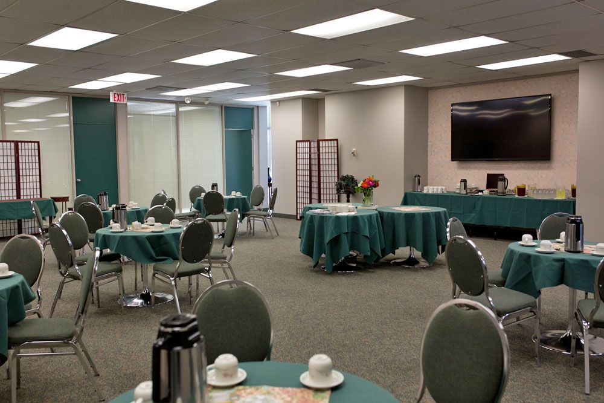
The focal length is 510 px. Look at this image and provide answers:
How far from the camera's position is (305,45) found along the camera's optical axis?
6195 millimetres

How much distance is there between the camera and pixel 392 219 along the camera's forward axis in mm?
6902

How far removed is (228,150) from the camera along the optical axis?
13.9 m

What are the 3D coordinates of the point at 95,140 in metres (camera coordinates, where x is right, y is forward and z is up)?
(-4.51, 11.19, 1.33)

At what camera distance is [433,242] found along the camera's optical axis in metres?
6.80

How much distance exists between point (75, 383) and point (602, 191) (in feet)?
24.1

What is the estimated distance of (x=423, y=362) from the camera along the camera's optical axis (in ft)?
6.96

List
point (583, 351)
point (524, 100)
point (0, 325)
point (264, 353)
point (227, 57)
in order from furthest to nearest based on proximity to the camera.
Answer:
point (524, 100) → point (227, 57) → point (583, 351) → point (0, 325) → point (264, 353)

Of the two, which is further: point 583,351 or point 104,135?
point 104,135

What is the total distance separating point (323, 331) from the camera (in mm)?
4480

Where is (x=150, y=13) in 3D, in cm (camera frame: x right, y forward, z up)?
(-140, 476, 174)

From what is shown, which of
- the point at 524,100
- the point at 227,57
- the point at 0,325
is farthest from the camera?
the point at 524,100

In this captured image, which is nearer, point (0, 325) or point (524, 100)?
point (0, 325)

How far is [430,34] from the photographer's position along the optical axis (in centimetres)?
573

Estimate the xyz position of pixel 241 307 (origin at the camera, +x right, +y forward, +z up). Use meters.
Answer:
(-0.29, 2.43, -0.50)

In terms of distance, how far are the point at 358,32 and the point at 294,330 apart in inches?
128

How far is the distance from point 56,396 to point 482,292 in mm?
2949

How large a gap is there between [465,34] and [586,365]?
12.6 ft

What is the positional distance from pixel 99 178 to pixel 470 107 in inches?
312

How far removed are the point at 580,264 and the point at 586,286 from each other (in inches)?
6.1

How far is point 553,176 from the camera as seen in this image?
8852mm

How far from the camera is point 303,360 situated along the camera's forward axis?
3.86 metres

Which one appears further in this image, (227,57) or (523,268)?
(227,57)
